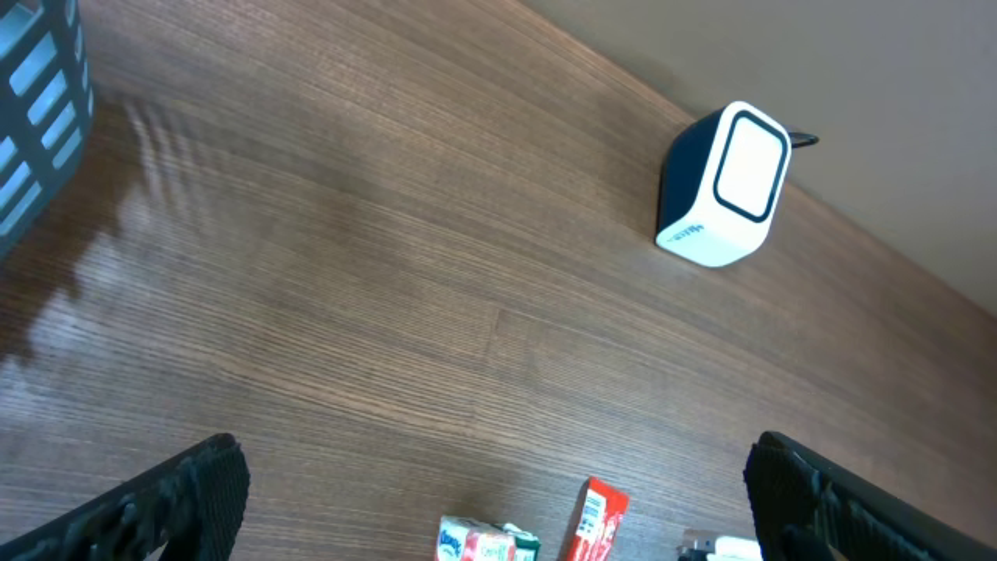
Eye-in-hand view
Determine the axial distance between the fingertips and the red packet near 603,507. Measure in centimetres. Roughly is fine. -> 19
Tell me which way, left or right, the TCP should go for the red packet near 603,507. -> right
